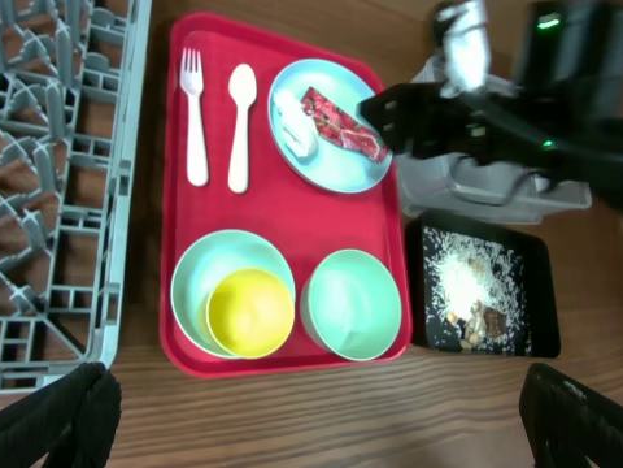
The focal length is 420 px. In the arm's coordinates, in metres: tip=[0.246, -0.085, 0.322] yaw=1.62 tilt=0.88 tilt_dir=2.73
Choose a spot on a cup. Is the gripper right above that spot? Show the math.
Cup: pixel (249, 312)
Going straight down, the gripper lands at: (141, 370)
Offset right in the image ≈ 0.071 m
Offset up in the image ≈ 0.049 m
Image right, in the arm's axes = (cos(yaw), sin(yaw)) = (cos(1.62), sin(1.62)) = (-0.049, 0.999)
Image up, in the arm's axes = (-sin(yaw), cos(yaw)) = (-0.999, -0.049)
Move = offset right * image right + offset up * image up = 0.071 * (-0.049, 0.999) + 0.049 * (-0.999, -0.049) = (-0.052, 0.069) m
Target = tip + move = (0.246, -0.085) + (-0.052, 0.069) = (0.194, -0.016) m
Length of the move = sqrt((-0.052)^2 + 0.069^2) = 0.086 m
Lined up (within 0.02 m)? 0.086 >= 0.02, so no
